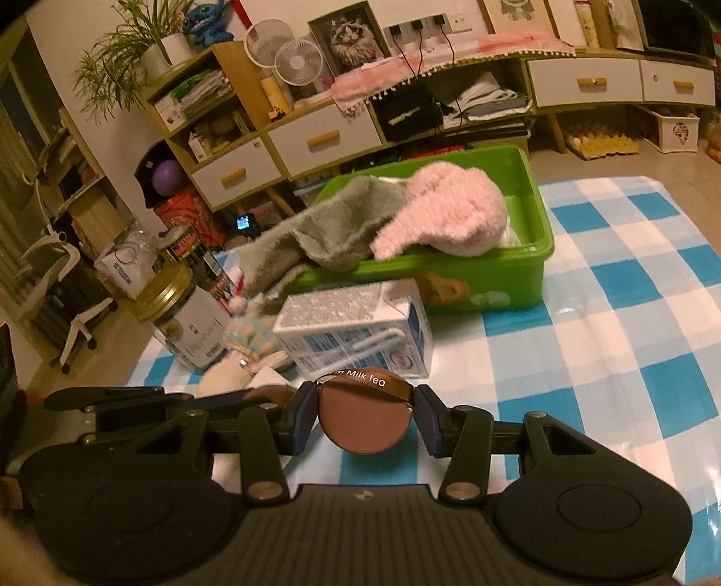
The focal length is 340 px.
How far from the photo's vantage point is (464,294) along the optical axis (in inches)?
10.01

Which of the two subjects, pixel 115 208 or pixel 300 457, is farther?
pixel 115 208

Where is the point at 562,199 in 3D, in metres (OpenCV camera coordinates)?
(0.233, -0.133, 0.327)

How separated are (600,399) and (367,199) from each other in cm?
23.1

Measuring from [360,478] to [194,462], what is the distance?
16.5 cm

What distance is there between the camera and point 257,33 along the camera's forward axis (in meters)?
0.92

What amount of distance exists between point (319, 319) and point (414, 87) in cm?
99.9

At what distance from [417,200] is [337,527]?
7.18 inches

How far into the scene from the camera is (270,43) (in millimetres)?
953

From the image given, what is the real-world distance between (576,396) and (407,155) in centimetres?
107.6

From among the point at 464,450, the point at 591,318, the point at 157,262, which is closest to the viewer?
the point at 464,450

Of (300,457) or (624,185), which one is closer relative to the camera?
(300,457)

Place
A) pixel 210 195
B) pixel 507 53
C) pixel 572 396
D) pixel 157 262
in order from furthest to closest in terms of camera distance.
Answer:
pixel 157 262 > pixel 210 195 > pixel 507 53 > pixel 572 396

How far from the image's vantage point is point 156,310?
28.8 cm

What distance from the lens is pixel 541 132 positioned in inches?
40.14

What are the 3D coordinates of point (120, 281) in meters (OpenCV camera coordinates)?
(-1.284, -0.171, 1.432)

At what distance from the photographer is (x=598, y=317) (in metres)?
0.21

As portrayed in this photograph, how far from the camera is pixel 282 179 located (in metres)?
1.16

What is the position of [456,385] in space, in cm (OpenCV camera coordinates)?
(6.6, 5.0, 22.7)

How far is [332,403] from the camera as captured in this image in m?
0.14

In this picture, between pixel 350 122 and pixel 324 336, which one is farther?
pixel 350 122

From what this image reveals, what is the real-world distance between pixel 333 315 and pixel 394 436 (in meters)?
0.11

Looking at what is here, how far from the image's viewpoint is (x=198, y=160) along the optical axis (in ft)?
3.71
